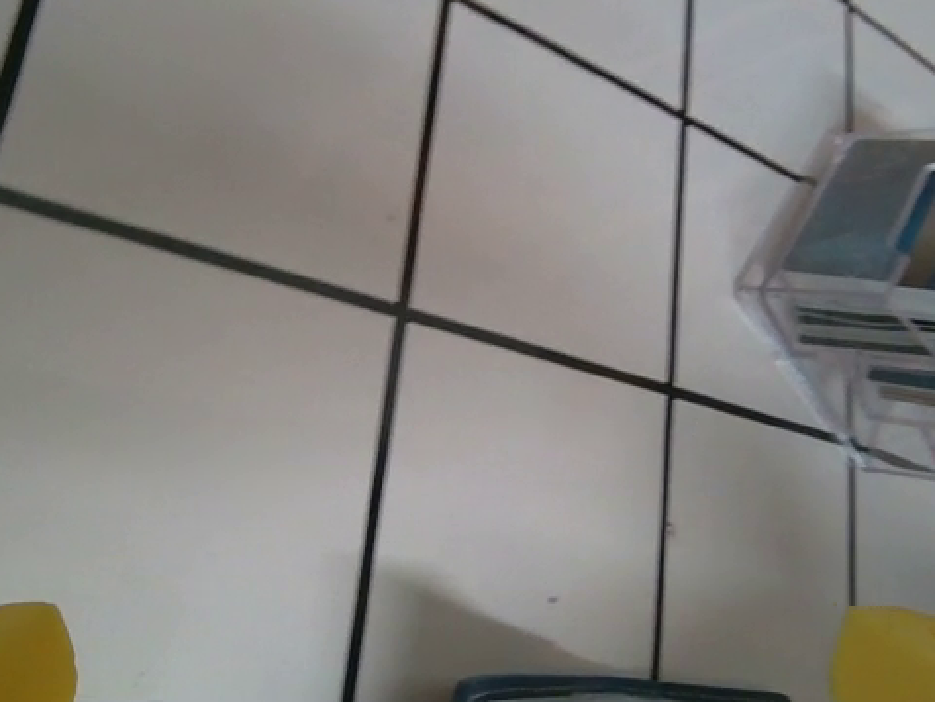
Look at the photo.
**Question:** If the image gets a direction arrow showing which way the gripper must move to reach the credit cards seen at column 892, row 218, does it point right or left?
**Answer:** right

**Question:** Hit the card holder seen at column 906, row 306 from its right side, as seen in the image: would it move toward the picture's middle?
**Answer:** yes

